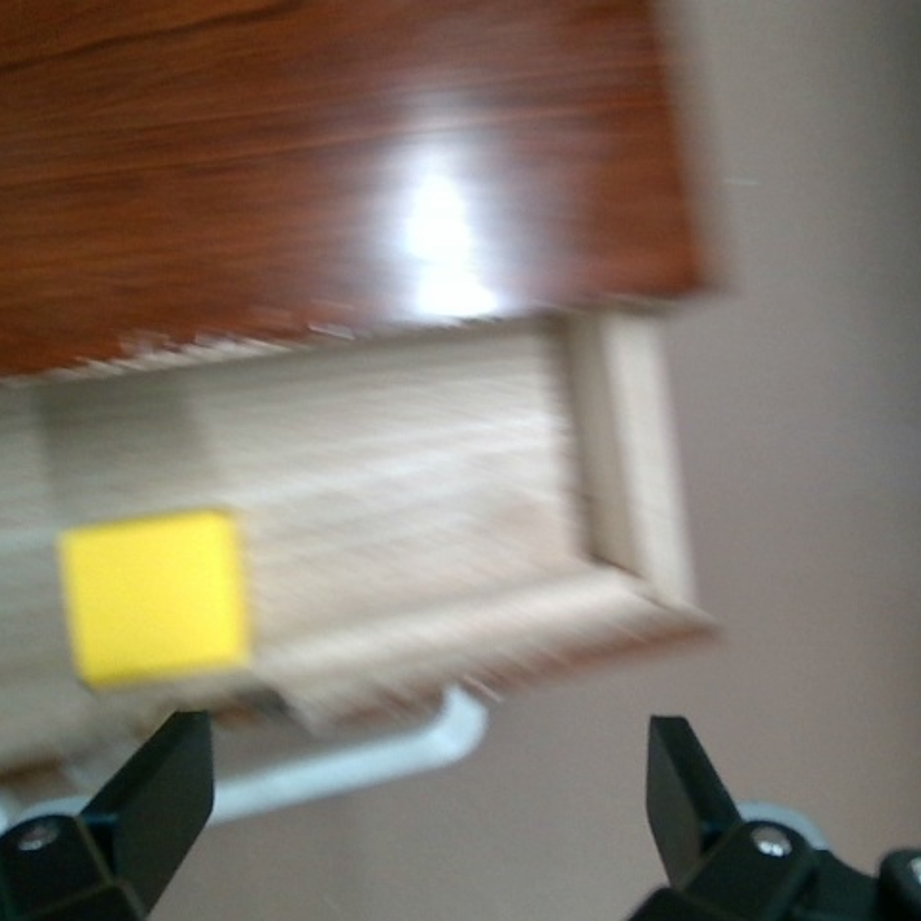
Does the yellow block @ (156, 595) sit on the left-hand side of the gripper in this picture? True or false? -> true
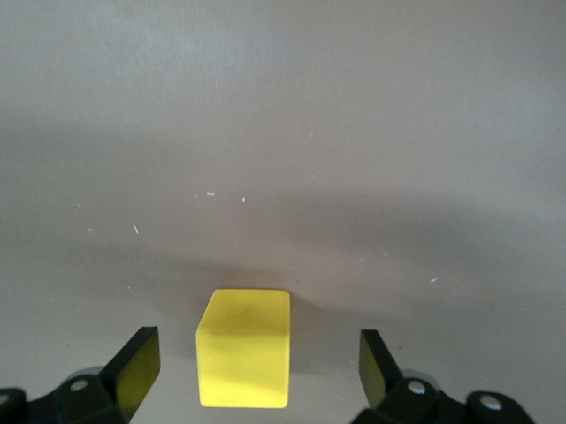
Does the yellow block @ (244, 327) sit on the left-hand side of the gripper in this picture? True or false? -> true
